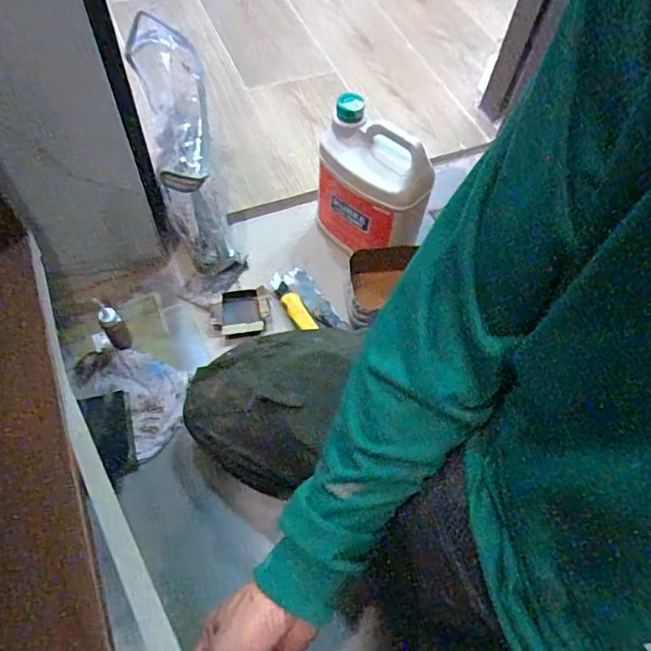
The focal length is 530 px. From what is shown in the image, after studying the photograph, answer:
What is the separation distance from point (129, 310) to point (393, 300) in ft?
1.824

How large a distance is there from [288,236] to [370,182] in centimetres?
20.0

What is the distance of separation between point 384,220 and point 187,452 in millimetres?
427

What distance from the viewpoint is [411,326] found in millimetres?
371

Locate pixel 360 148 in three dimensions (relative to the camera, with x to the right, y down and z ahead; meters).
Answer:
(0.049, -0.248, 0.739)

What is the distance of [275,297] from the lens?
0.819 metres

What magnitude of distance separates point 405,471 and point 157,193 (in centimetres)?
60.3

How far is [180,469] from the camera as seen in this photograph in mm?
703

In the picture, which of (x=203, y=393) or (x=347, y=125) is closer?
(x=203, y=393)

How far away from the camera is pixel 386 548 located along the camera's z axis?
0.396m

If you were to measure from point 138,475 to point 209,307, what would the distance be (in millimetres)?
263

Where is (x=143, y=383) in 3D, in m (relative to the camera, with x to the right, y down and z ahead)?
(-0.256, 0.081, 0.739)

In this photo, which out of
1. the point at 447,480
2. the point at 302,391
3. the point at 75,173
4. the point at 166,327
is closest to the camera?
the point at 447,480

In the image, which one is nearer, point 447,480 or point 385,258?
point 447,480

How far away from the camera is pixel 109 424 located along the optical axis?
2.318 feet

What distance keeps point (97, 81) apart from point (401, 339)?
491 mm

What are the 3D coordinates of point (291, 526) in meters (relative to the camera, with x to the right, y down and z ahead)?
(-0.026, 0.157, 0.410)

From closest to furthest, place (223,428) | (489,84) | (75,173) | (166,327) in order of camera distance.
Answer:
(223,428), (75,173), (166,327), (489,84)

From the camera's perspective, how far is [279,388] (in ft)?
1.777

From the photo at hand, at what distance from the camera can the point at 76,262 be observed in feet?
2.620

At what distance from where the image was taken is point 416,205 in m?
0.751

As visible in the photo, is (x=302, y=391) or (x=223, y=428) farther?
(x=223, y=428)

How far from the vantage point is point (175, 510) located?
674mm
